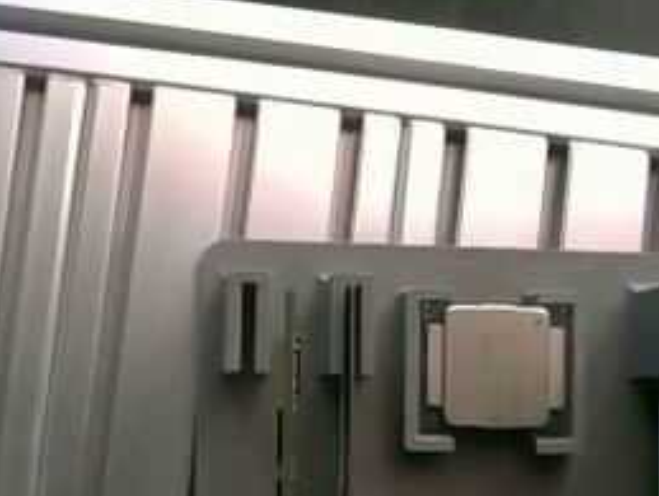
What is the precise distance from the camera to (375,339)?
1.197ft

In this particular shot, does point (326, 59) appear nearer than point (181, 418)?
No

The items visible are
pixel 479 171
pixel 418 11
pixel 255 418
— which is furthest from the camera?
pixel 418 11

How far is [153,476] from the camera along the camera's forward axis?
35.4 cm

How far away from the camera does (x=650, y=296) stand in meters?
0.370

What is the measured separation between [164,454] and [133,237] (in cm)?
8.1

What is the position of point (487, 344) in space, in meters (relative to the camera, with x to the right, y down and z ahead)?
(0.055, 0.035, 0.358)

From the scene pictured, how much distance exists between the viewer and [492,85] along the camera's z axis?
1.318ft

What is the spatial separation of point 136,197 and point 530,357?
0.155 meters

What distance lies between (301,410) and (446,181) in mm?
105

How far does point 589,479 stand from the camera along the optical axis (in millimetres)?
370

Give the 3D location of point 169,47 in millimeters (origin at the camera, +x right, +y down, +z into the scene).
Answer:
(-62, -76, 388)

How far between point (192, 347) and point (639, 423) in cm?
16.7

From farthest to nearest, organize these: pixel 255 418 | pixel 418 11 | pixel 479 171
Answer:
1. pixel 418 11
2. pixel 479 171
3. pixel 255 418

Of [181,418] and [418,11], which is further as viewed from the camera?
[418,11]

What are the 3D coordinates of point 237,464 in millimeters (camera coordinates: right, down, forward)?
(-33, 78, 353)

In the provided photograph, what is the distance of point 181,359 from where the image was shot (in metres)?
0.363

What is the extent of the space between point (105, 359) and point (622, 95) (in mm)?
221

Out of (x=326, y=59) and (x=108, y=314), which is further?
(x=326, y=59)

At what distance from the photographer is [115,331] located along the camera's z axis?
0.364m

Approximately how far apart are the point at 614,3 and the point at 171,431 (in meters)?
1.128

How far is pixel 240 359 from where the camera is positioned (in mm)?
339

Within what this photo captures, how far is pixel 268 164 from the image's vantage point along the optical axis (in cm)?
38.1
